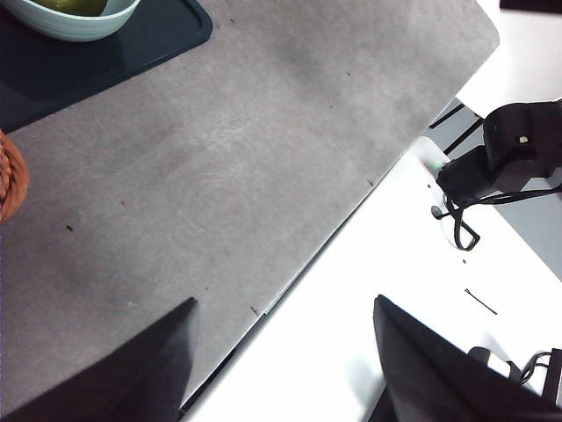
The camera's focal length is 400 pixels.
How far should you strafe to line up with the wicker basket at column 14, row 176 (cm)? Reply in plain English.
Should be 16 cm left.
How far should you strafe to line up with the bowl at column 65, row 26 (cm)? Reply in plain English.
Should be 18 cm left.
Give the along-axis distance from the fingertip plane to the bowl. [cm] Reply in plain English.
25 cm.
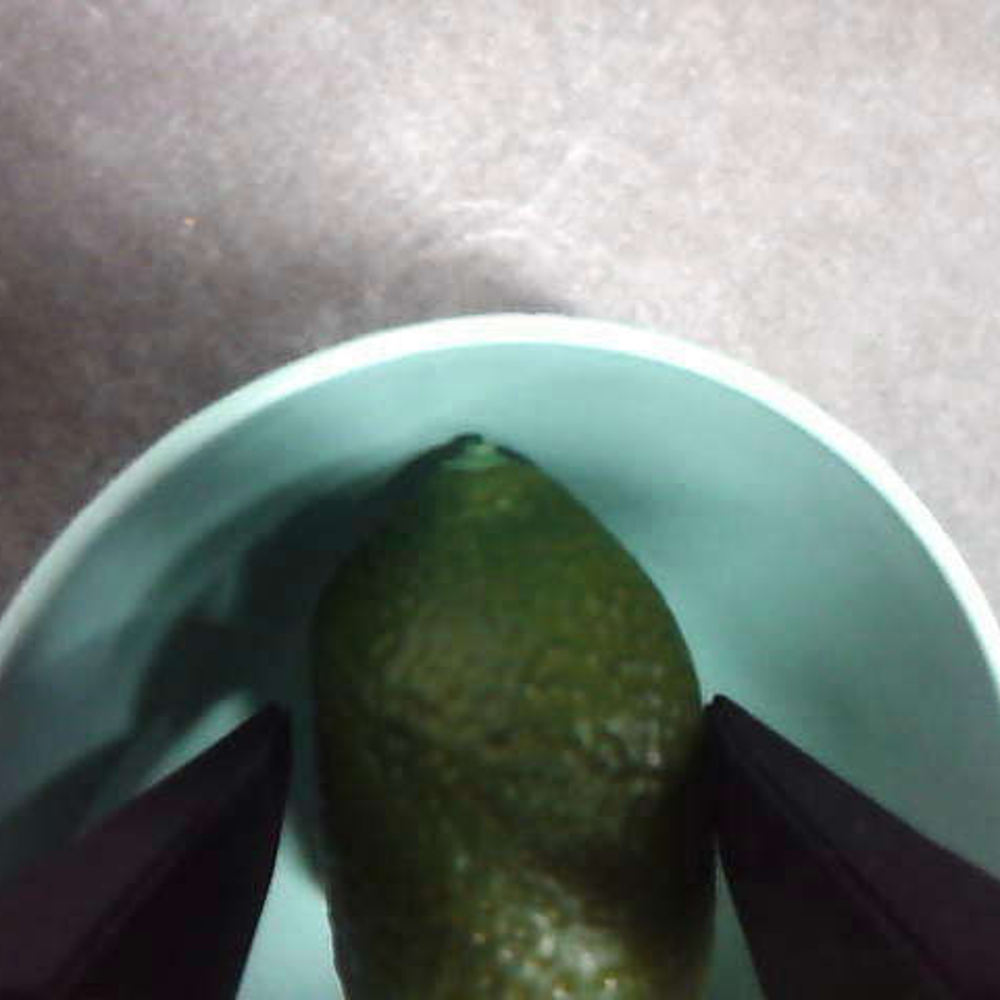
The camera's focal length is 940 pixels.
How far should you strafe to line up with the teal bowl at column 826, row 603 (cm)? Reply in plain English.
Should be 4 cm right.
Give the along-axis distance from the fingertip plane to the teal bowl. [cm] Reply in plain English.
1 cm.
